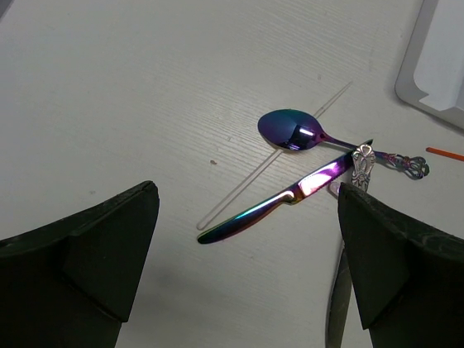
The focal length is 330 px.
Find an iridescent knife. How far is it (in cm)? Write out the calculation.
Pixel: (320, 178)
Endpoints: (204, 243), (353, 160)
Apparent span = √((353 − 204)² + (243 − 160)²) = 171 px
True span ≈ 18.1 cm
Distance = focal length × true span ÷ apparent span = 330 × 18.1 ÷ 171 = 34.9 cm
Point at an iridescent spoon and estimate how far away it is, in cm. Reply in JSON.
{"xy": [291, 129], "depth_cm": 34.0}
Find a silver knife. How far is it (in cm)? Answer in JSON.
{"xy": [362, 155], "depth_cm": 35.3}
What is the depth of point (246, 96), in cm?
35.1
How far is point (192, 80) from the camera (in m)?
0.344
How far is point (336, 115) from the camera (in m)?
0.364
